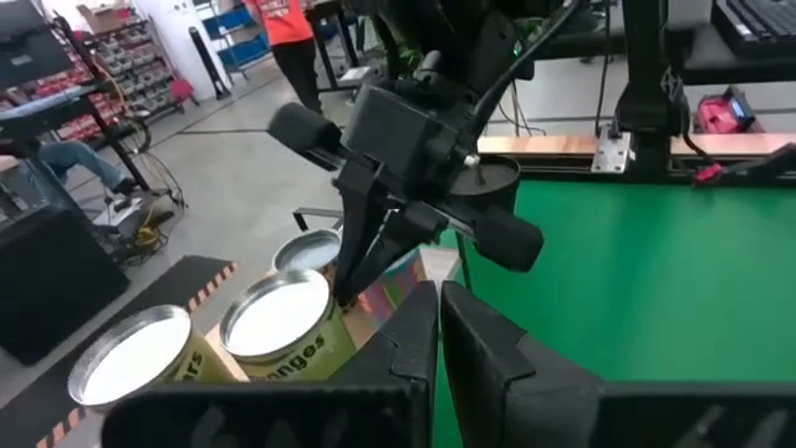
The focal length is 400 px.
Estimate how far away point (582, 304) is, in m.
0.50
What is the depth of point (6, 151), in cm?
234.2
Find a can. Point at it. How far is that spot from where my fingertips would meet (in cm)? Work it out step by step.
Where the fingertips would meet: at (439, 298), depth ≈ 11.0 cm
Can: at (286, 337), depth ≈ 21.0 cm
Ahead = object depth − fingertip depth = 21.0 − 11.0 = 10.0 cm
Right of the fingertips ≈ -7.0 cm
Down from the fingertips ≈ 3.8 cm
Distance = √(ahead² + right² + down²) = √(10.0² + (-7.0)² + 3.8²) = 12.8 cm
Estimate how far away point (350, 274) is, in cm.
26.2
